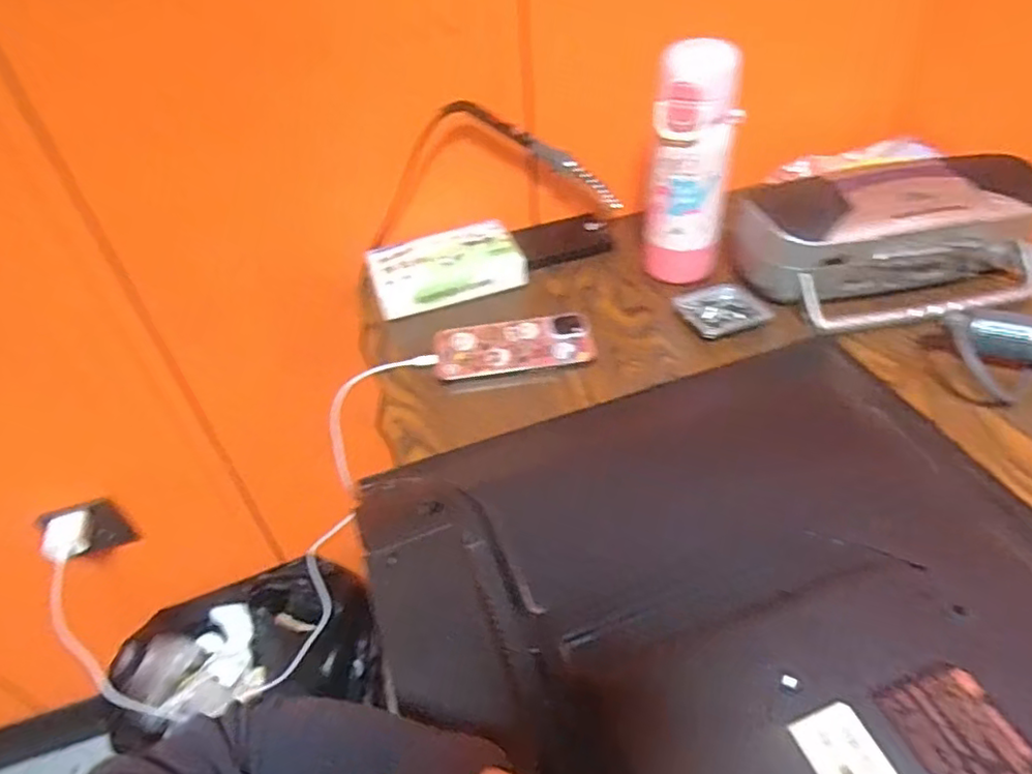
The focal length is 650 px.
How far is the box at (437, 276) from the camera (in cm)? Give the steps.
Opposite edges: (372, 289), (522, 251)
True size across the view ≈ 15.7 cm
Size in the image = √((522 − 372)² + (289 − 251)²) = 155 px
Depth = focal length × true size ÷ size in the image = 650 × 15.7 ÷ 155 = 65.8 cm
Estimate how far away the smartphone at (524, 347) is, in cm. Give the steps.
Opposite edges: (436, 358), (593, 337)
True size across the view ≈ 14.6 cm
Size in the image = √((593 − 436)² + (358 − 337)²) = 158 px
Depth = focal length × true size ÷ size in the image = 650 × 14.6 ÷ 158 = 60.1 cm
